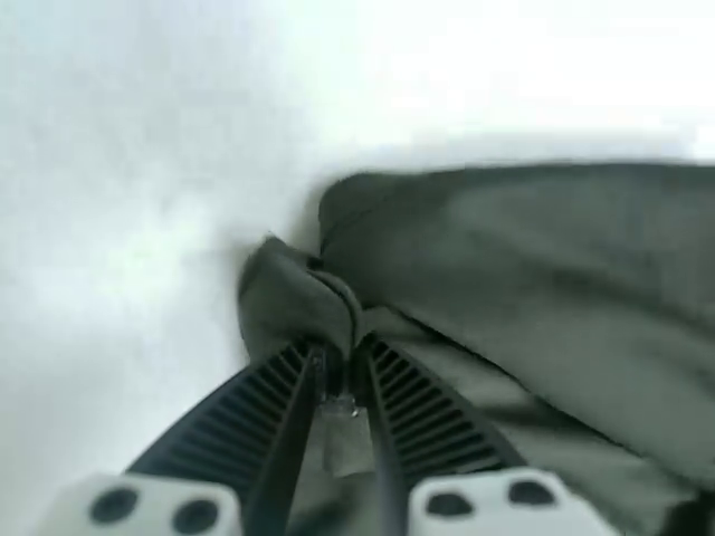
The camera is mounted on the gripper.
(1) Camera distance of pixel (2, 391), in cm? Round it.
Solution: 18 centimetres
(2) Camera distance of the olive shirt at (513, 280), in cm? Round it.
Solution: 17 centimetres
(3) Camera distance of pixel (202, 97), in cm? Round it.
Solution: 16 centimetres
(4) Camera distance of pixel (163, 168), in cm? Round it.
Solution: 17 centimetres
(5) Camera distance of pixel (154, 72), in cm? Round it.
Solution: 16 centimetres
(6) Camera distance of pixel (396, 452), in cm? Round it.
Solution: 9 centimetres
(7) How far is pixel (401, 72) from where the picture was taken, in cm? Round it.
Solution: 17 centimetres
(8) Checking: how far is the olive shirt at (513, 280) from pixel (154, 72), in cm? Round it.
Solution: 14 centimetres
